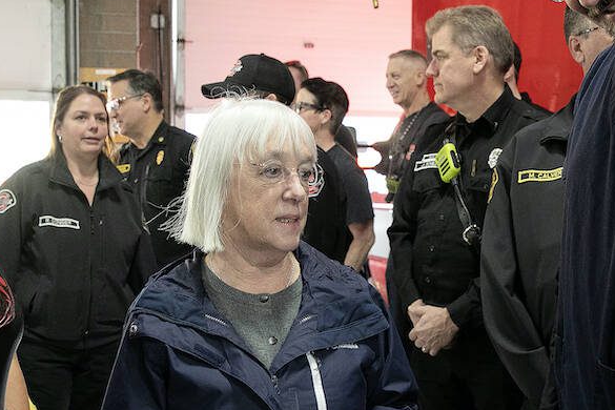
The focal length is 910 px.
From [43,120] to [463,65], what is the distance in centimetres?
563

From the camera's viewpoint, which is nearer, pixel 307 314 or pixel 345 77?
pixel 307 314

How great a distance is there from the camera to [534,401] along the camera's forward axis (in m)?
2.84

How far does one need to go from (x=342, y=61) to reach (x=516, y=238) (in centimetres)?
604

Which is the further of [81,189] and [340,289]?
[81,189]

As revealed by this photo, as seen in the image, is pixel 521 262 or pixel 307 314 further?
pixel 521 262

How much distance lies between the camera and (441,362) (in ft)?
11.1

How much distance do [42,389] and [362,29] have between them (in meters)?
5.81

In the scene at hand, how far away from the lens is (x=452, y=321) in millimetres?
3204

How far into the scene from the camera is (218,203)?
6.69 feet

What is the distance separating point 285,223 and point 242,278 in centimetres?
15

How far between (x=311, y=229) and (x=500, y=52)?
1.62 metres

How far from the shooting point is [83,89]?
14.2 feet

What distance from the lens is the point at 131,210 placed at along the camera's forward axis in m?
4.19

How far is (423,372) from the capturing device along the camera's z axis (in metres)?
3.45

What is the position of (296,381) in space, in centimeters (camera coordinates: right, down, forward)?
(-2, 36, 185)

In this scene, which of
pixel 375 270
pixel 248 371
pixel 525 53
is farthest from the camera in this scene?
pixel 375 270

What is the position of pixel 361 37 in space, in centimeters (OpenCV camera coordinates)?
(51, -159, 883)

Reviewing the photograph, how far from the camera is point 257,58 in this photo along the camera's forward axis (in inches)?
166

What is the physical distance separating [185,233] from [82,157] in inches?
85.1

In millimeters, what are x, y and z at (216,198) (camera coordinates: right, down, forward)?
(-202, -13, 2045)

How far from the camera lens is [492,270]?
9.69ft

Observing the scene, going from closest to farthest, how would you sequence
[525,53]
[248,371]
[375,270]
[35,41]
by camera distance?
[248,371], [525,53], [375,270], [35,41]
